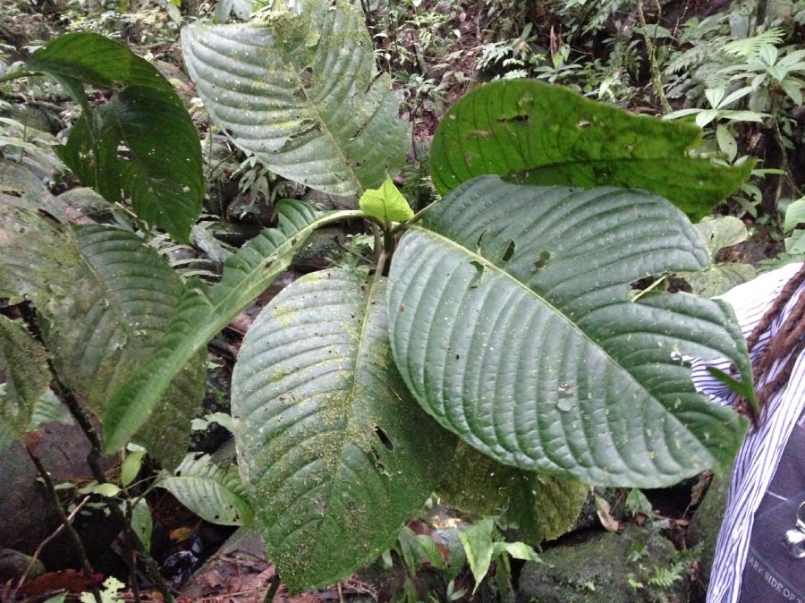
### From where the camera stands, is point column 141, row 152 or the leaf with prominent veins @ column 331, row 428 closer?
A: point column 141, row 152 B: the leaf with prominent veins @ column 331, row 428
B: the leaf with prominent veins @ column 331, row 428

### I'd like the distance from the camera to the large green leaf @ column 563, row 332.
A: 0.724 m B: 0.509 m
A: 0.724 m

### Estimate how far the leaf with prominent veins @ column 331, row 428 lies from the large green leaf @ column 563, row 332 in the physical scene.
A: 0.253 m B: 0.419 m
A: 0.253 m

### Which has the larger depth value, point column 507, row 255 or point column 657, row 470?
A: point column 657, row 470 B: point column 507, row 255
B: point column 507, row 255

